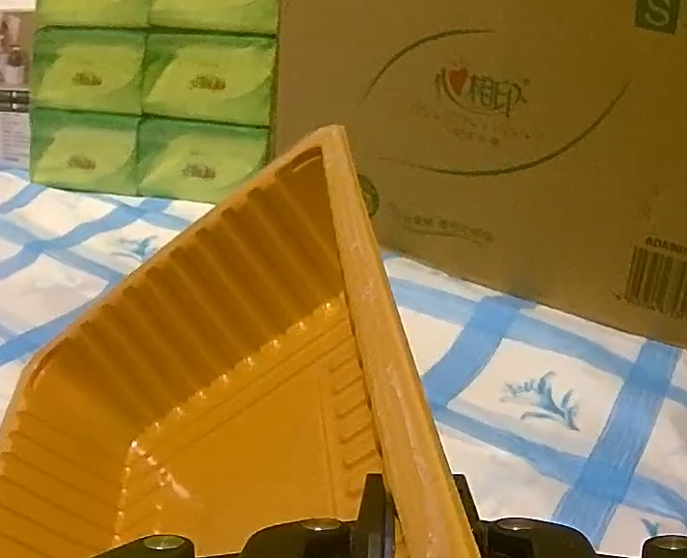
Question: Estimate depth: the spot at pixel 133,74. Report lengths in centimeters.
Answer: Around 64.4 centimeters.

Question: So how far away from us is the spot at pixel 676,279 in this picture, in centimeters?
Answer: I'd say 46.8 centimeters.

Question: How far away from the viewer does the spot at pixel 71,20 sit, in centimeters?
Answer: Somewhere near 63.6 centimeters.

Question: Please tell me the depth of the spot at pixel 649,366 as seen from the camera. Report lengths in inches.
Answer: Depth: 17.6 inches.

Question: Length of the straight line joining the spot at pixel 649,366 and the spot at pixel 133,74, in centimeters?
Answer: My estimate is 51.4 centimeters.

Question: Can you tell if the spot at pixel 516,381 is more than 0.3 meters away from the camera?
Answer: Yes.

